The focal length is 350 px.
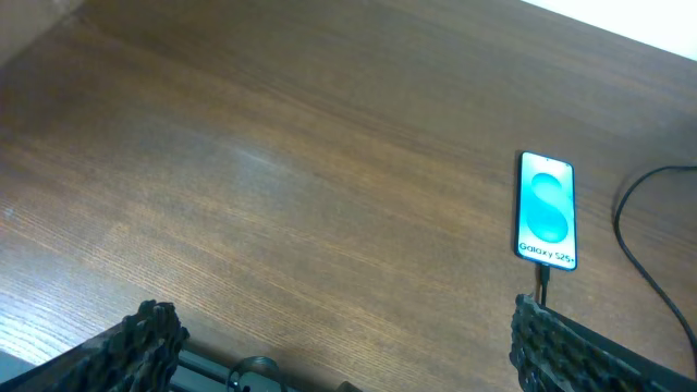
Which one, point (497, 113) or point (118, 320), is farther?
point (497, 113)

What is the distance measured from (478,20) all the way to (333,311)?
1.815 feet

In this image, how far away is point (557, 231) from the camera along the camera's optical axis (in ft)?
1.451

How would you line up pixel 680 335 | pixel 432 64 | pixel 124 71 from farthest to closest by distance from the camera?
pixel 432 64, pixel 124 71, pixel 680 335

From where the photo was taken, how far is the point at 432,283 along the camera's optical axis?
0.400m

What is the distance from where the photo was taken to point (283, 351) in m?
0.350

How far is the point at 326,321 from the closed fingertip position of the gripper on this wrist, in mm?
290

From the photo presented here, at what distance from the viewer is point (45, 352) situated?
1.062ft

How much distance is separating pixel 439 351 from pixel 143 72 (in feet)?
1.677

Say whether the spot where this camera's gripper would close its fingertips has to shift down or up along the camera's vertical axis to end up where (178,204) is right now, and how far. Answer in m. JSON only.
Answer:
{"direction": "up", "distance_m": 0.025}

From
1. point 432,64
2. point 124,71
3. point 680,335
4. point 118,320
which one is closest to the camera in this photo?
point 118,320

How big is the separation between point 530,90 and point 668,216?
0.258 m

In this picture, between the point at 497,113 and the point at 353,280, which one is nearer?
the point at 353,280

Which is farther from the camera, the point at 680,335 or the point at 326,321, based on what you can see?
the point at 680,335

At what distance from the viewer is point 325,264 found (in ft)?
1.292

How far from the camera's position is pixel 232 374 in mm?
315

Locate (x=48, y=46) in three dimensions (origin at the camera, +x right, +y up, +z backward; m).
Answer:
(-0.408, 0.204, -0.475)

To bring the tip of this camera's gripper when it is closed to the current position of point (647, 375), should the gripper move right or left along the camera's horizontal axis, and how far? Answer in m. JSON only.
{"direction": "right", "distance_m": 0.053}

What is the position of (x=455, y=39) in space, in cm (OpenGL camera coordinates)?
(17.7, 26.2, -58.7)

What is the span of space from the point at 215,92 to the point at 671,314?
0.638 meters

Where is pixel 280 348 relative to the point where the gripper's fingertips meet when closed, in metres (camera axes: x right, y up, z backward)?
(-0.068, -0.118, -0.256)

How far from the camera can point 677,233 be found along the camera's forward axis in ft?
1.552

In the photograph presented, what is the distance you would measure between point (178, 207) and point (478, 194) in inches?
14.49

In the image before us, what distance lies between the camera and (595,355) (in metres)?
0.068

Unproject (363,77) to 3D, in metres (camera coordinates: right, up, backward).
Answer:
(0.020, 0.176, -0.522)

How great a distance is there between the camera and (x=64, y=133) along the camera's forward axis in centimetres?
42.2

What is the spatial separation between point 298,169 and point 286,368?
22.5 cm
